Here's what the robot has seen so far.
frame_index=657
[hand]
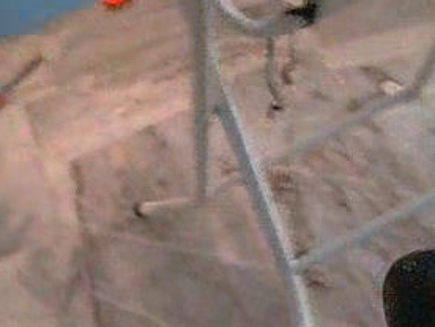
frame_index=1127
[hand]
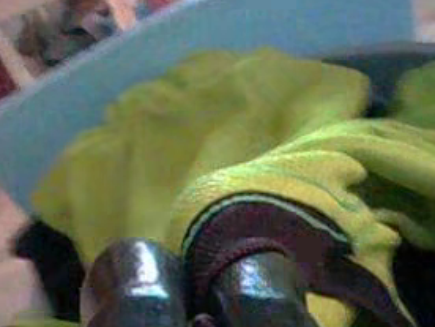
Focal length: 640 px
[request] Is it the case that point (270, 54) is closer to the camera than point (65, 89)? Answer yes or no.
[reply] yes
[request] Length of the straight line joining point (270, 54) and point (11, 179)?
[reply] About 0.228 metres, straight-line.
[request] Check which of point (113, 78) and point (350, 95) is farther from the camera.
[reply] Point (113, 78) is further away.
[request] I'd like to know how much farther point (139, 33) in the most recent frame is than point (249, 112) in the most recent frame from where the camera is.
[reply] by 0.120 metres
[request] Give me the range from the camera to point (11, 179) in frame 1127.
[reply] Roughly 0.506 metres from the viewpoint.
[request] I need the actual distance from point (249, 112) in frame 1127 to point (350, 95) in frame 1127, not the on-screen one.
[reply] About 0.058 metres.
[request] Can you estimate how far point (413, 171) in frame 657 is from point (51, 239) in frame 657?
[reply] About 0.668 metres, straight-line.
